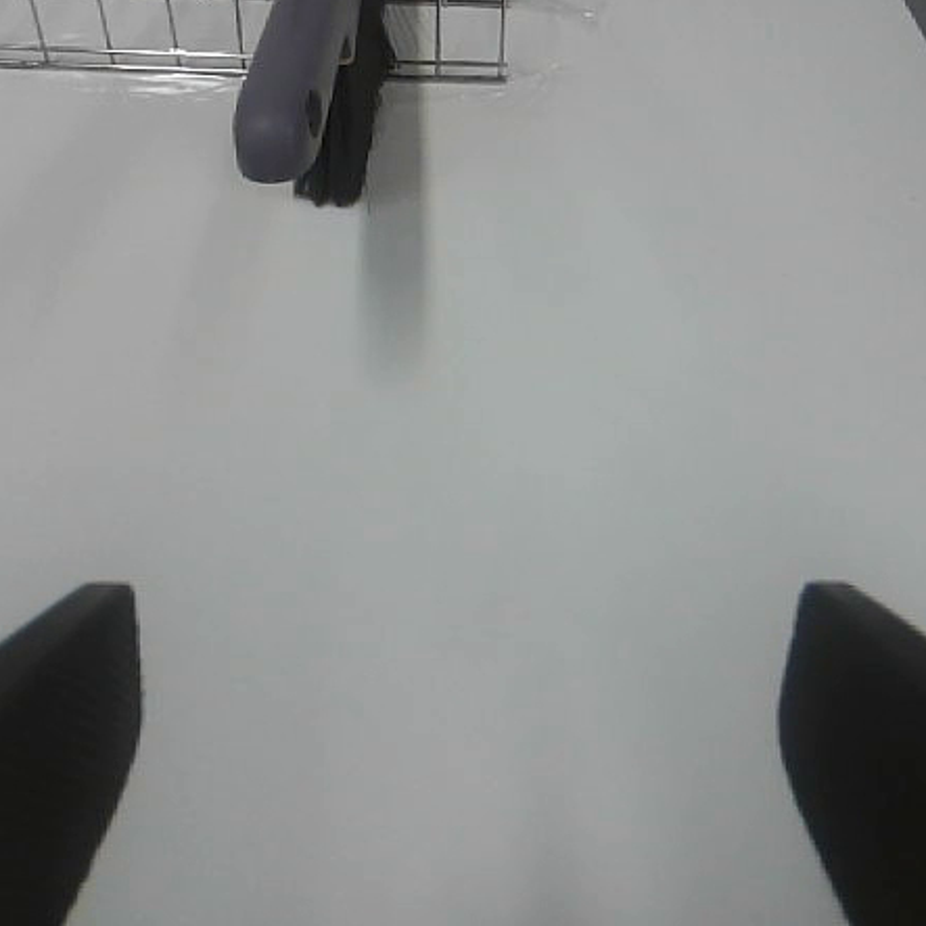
For the next grasp on the grey brush seen at x=308, y=59, shift left or shift right?

left

Is the grey brush seen at x=308, y=59 beyond where the jaws end up after a 70cm advance along their pointing direction? Return a boolean.

false

In the wrist camera, up or down from the end effector centerline, how far is the grey brush seen at x=308, y=59? Roughly is fine.

up by 5cm

